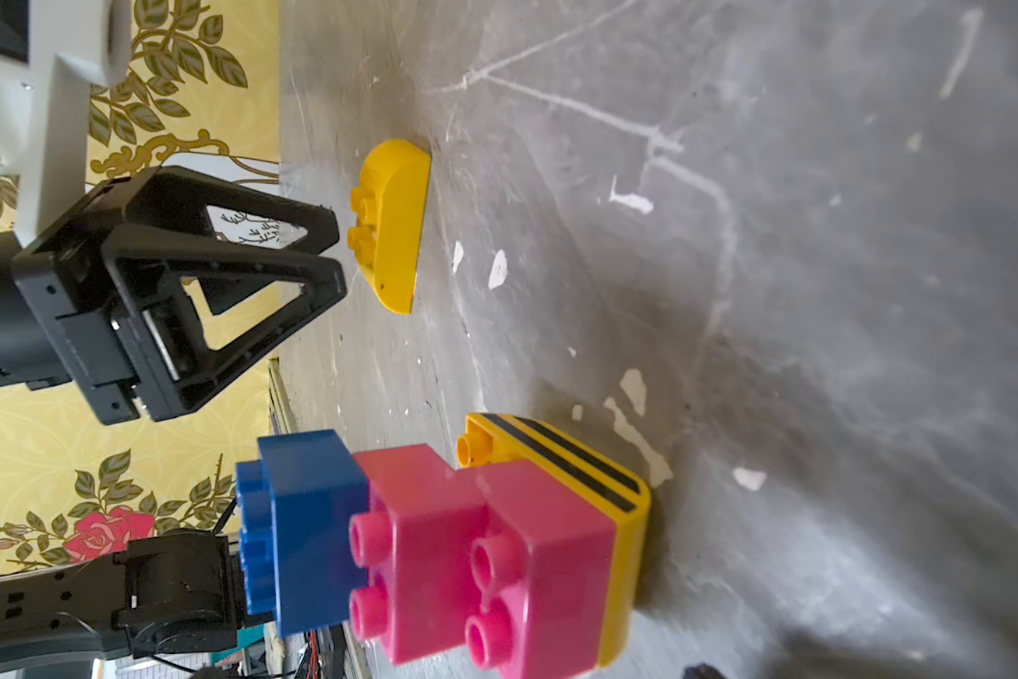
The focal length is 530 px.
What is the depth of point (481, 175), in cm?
17.4
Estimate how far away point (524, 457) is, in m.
0.13
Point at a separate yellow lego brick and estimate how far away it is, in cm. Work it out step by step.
Position in the image: (388, 203)
Endpoints: (357, 221), (421, 229)
Size in the image = √((421 - 357)² + (229 - 221)²) = 64 px
Real size ≈ 2.6 cm
Distance from the camera = focal length × real size / size in the image = 530 × 2.6 / 64 = 21.5 cm
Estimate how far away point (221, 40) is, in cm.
53.8
